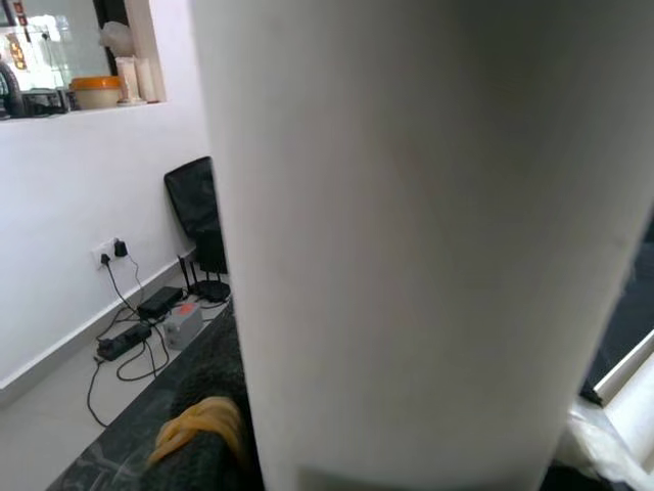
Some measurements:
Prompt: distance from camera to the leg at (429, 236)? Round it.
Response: 5 cm.

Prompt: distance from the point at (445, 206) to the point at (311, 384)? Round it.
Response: 3 cm.

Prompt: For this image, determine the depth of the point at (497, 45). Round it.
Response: 4 cm.

